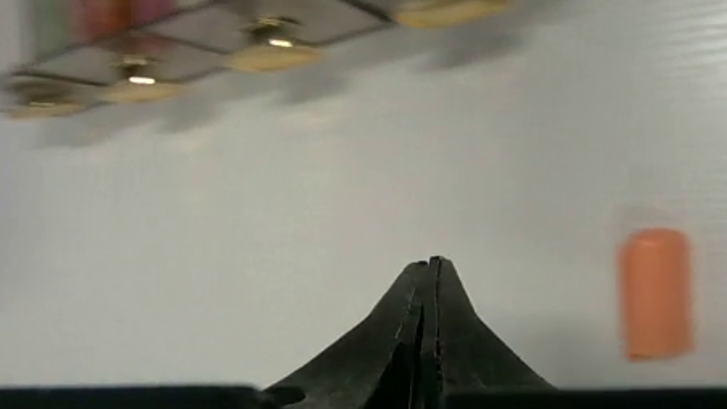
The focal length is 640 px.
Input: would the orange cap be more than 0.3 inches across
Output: yes
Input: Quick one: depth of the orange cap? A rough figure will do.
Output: around 8 inches
